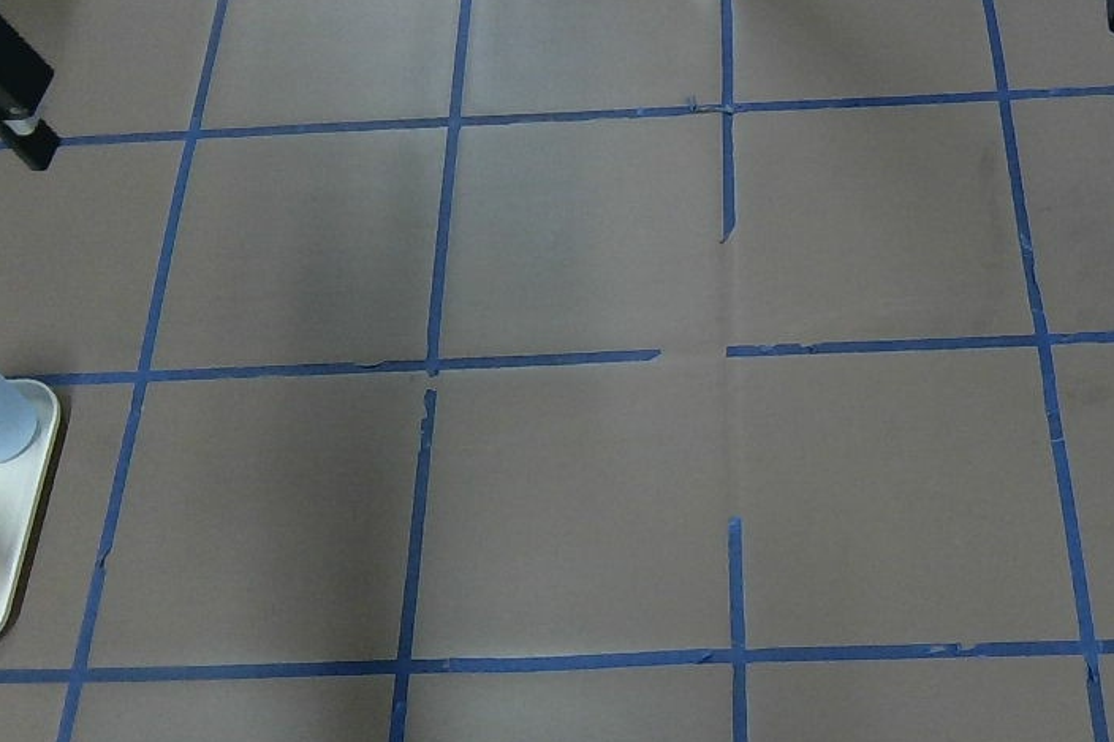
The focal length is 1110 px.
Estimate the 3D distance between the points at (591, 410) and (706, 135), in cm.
27.7
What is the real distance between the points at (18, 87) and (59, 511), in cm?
47.2
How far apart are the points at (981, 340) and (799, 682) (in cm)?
30.2
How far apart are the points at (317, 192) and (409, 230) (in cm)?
9.8
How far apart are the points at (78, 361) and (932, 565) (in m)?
0.705
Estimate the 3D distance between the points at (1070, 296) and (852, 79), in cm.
27.6
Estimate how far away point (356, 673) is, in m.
0.798
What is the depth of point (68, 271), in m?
0.951
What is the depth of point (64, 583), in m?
0.834
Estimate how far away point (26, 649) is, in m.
0.817
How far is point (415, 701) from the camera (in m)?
0.786
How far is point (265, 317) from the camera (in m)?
0.918
